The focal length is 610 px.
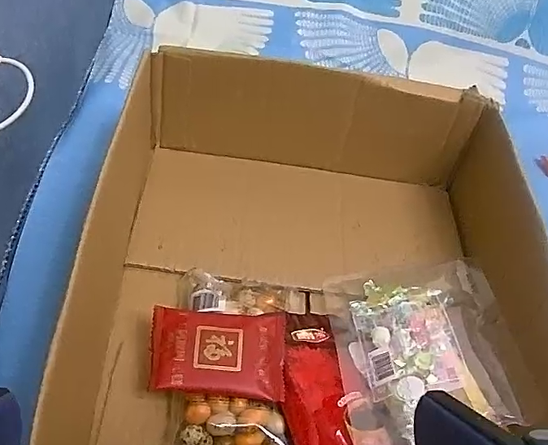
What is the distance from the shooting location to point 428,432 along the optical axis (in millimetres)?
131

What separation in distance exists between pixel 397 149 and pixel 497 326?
0.595 feet

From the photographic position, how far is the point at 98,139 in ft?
1.760

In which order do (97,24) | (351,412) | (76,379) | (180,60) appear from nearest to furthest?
1. (76,379)
2. (351,412)
3. (180,60)
4. (97,24)

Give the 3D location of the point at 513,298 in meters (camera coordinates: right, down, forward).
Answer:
(0.164, 0.050, 0.390)

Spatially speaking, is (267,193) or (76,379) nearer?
(76,379)

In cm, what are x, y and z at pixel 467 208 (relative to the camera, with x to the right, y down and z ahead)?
(16.1, -1.2, 48.6)

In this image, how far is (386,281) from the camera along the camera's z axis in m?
0.453

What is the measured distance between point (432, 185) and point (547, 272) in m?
0.192

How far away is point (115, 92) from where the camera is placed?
581mm

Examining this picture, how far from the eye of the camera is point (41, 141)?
45.5 centimetres

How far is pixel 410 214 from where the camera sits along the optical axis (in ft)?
1.659

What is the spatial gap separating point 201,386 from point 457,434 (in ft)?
0.785

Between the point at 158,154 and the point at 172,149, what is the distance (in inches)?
0.55

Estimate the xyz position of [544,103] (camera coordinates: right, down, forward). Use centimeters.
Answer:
(33.8, -14.9, 69.2)

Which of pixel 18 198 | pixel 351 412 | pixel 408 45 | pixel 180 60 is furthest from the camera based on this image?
pixel 408 45

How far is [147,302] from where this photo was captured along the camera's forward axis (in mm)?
409

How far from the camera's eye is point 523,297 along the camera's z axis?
1.245 feet

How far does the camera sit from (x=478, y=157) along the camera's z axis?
48.0 cm

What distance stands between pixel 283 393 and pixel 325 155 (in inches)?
9.23

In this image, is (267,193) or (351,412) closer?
(351,412)

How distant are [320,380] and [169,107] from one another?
0.832 ft

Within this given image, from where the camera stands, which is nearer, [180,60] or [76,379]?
[76,379]
